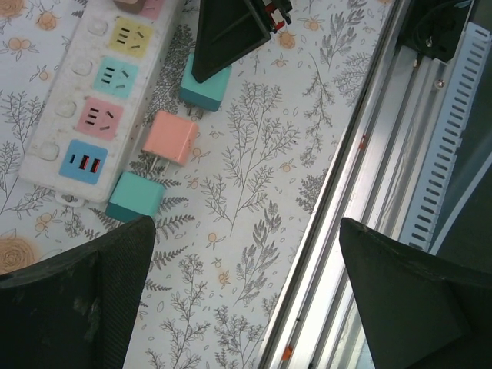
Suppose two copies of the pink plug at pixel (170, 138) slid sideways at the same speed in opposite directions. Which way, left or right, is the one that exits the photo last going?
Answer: right
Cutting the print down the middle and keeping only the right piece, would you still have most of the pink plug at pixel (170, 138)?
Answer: no
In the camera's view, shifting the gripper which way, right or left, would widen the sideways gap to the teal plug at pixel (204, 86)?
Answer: right
